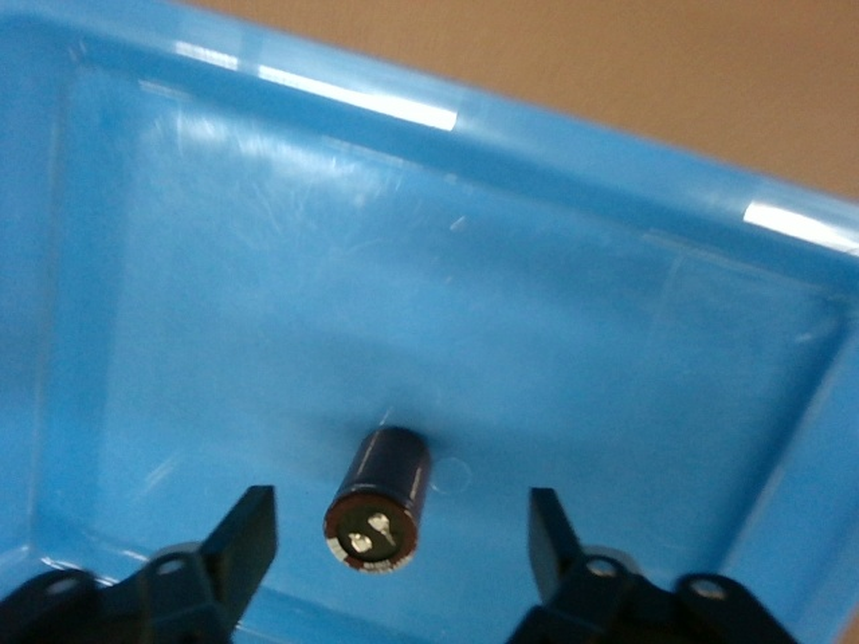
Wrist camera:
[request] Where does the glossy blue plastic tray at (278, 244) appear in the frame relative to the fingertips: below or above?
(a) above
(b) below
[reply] a
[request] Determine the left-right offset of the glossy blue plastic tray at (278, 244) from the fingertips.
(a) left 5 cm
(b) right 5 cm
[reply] a
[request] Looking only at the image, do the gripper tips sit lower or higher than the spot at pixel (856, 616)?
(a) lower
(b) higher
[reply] b
